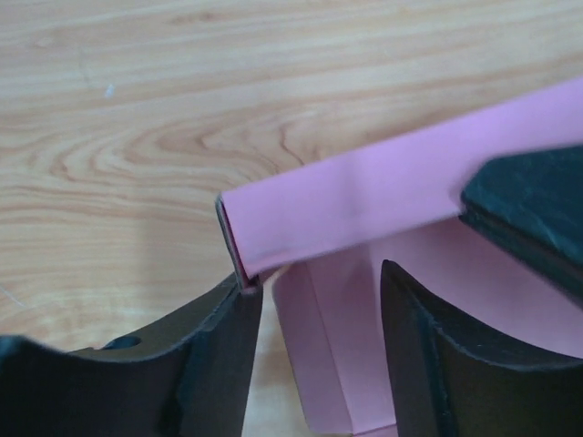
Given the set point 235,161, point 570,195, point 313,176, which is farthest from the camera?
point 235,161

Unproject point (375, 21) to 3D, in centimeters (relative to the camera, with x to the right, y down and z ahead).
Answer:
(4.2, -9.8, 19.3)

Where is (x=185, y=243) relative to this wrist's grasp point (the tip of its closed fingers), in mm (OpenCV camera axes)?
(-60, -7, 39)

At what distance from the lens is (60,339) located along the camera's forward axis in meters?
0.190

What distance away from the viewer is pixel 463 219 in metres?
0.092

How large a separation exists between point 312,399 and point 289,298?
0.144 ft

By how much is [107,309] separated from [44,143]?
9.2 centimetres

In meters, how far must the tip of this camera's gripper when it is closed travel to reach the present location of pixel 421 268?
0.050

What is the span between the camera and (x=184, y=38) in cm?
20.8

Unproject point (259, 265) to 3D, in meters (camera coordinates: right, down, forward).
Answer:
(-0.008, 0.012, 0.100)

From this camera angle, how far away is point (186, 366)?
0.068m

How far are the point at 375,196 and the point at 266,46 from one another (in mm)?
138

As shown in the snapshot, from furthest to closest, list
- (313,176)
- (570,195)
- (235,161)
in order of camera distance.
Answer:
1. (235,161)
2. (313,176)
3. (570,195)

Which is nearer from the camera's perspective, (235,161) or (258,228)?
(258,228)

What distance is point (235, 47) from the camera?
7.95 inches

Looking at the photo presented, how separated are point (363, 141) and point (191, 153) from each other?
0.083 m

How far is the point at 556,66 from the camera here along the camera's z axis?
0.175 metres

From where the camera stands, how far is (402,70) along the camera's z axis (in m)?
0.186

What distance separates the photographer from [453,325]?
8.4cm

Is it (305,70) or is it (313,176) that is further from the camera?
(305,70)

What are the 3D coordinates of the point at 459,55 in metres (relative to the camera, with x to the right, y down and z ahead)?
(0.081, -0.078, 0.183)

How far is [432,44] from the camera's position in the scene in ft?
0.610

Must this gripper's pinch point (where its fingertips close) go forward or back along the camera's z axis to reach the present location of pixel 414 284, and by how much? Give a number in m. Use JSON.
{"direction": "back", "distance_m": 0.035}

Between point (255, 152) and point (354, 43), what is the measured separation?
73 mm

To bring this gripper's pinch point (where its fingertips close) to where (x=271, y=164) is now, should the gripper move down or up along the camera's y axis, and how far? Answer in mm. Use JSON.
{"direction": "up", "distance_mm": 44}

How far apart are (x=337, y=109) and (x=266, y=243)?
4.30 inches
